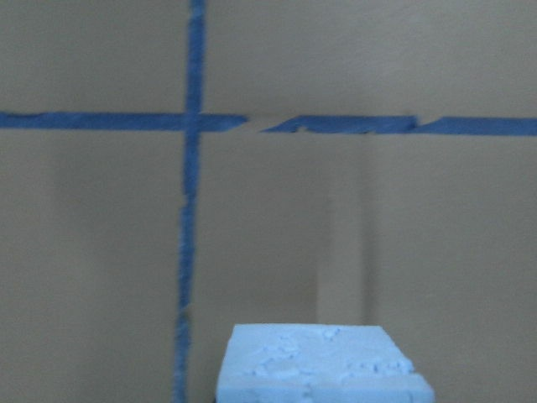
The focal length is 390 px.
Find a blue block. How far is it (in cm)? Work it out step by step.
Pixel: (282, 363)
Edges: (222, 363), (411, 363)
Size in pixels = 411 - 222 = 189 px
True size ~ 6.8 cm
Distance = focal length * true size / size in pixels = 390 * 6.8 / 189 = 14.0 cm
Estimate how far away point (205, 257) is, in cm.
22.6
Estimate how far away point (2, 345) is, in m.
0.231
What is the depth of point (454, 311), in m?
0.223
